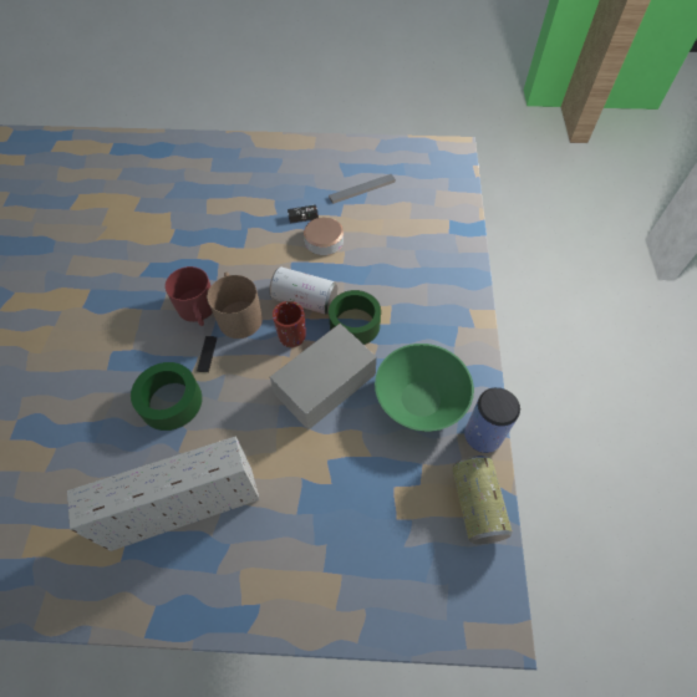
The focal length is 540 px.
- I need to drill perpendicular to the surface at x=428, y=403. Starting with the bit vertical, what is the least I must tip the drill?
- 0 degrees.
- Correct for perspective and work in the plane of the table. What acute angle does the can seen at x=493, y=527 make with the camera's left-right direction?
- 83 degrees.
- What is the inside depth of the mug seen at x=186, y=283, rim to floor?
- 6.6cm.
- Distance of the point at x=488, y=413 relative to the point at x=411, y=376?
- 19.5cm.
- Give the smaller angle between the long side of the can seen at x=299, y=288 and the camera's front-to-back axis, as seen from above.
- 70 degrees.
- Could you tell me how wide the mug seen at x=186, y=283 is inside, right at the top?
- 7.9cm.
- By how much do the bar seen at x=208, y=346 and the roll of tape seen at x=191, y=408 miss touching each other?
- 1.7cm.
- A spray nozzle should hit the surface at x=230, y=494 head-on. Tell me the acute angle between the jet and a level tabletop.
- 0 degrees.
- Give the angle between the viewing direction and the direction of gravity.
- 32 degrees.
